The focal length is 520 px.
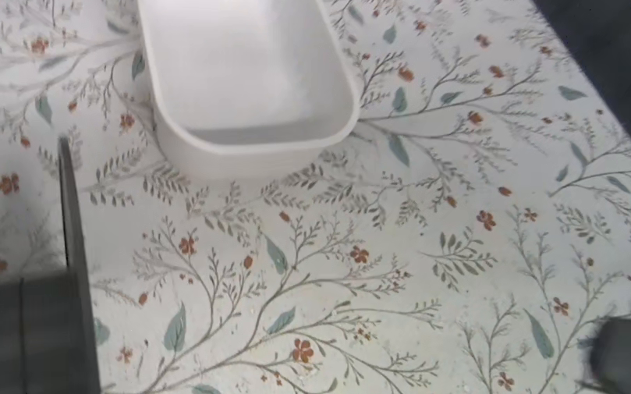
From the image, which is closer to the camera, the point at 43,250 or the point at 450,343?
the point at 43,250

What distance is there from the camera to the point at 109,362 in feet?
1.100

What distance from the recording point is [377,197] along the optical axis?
18.90 inches

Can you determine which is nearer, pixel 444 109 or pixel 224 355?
pixel 224 355

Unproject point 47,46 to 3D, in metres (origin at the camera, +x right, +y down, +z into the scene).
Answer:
(-0.235, -0.124, 0.416)

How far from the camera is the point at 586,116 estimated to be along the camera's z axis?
62.5 centimetres

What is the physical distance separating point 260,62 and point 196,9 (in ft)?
0.270

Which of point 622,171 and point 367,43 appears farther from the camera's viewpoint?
point 622,171

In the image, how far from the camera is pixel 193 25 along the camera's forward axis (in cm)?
48.5

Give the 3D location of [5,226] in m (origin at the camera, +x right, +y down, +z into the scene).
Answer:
(-0.221, 0.022, 0.340)

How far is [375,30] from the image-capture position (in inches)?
22.71

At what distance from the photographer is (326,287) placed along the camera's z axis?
16.71 inches

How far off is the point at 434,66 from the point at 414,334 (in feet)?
0.879

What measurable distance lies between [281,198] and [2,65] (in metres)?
0.261

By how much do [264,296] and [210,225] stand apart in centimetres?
6.3

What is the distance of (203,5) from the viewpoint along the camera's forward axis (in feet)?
1.645

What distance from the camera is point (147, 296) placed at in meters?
0.364
